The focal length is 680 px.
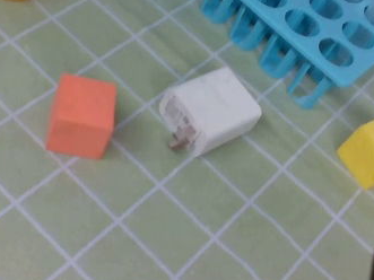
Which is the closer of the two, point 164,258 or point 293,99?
point 164,258

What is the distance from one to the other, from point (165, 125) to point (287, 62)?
0.382 feet

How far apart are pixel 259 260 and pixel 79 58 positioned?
0.627ft

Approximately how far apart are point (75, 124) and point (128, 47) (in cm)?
11.9

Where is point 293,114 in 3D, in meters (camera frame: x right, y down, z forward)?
(0.083, -0.020, 0.540)

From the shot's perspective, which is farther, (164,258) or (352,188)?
(352,188)

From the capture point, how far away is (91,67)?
1.620ft

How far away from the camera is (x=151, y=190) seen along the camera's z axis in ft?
1.50

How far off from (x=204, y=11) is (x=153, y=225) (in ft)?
0.69

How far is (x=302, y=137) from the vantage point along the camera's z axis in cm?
53.1

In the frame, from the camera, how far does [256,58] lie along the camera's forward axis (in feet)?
1.84

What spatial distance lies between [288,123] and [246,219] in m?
0.10

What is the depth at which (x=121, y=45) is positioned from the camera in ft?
1.69

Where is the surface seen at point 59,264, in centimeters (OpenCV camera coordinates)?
(-7.6, 7.4, 40.6)

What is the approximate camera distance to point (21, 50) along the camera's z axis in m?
0.48

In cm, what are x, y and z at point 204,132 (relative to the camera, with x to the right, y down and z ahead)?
(1.1, -0.5, 46.1)

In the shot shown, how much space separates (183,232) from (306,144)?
0.446ft

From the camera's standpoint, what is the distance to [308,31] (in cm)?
54.1

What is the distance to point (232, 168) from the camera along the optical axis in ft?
1.60

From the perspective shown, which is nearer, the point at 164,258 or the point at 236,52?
the point at 164,258

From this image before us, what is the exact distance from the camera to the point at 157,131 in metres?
0.48
